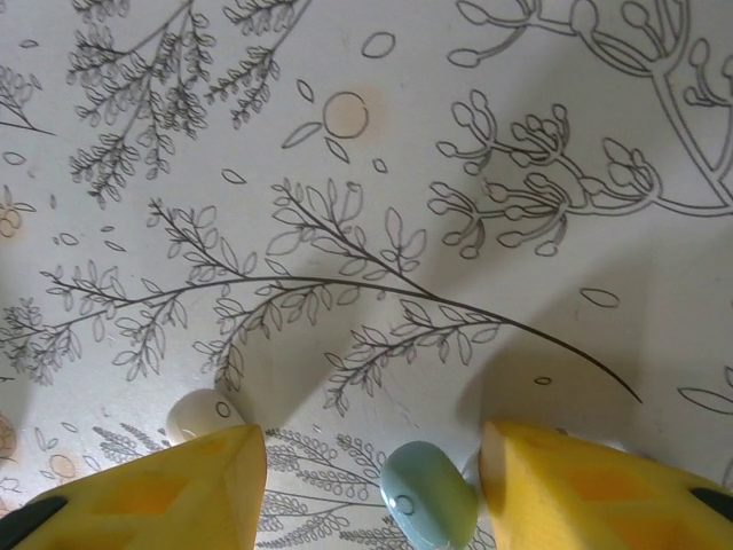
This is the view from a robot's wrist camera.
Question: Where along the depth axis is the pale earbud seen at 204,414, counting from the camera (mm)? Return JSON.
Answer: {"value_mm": 102}

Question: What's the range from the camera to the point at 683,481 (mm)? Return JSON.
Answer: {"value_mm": 65}

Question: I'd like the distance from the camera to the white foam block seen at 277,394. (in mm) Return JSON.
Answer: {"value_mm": null}

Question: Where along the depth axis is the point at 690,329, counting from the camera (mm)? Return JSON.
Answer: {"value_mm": 79}

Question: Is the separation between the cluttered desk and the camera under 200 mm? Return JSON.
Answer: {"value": null}

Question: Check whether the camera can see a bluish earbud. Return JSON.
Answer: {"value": true}

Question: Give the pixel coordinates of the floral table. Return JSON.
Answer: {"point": [345, 172]}

